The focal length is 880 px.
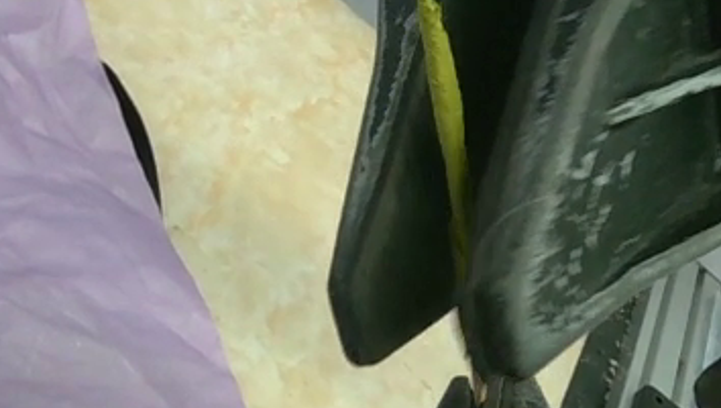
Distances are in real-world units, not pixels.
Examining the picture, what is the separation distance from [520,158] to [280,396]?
1.212 feet

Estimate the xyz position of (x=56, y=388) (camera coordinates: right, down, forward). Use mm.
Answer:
(-125, 78, 383)

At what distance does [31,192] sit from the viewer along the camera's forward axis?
432 mm

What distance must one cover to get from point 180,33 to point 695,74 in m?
0.508

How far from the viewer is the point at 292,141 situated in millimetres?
592

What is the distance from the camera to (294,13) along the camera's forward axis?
2.283 feet

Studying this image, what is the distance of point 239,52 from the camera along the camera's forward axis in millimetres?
624

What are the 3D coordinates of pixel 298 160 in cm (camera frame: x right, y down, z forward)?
(-3.8, -2.7, 58.3)

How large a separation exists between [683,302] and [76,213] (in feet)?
1.650

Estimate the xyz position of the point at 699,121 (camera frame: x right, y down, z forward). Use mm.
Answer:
(56, -14, 139)

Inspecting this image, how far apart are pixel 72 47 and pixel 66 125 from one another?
49 millimetres

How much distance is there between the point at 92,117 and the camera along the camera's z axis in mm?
484

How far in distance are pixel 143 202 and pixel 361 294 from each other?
0.379 metres

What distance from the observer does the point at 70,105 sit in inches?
18.87

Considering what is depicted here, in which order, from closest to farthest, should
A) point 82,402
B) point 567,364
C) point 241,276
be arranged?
point 82,402 < point 241,276 < point 567,364

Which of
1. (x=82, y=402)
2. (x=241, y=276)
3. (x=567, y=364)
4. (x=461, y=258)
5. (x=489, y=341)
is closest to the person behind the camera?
(x=489, y=341)

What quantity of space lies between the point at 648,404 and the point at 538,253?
54.4cm

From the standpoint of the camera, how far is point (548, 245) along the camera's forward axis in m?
0.100

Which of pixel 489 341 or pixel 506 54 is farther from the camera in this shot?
pixel 506 54

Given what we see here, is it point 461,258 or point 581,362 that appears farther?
point 581,362

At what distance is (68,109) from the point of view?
0.479 m

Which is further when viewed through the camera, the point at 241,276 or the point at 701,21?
the point at 241,276

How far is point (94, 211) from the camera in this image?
0.447 m
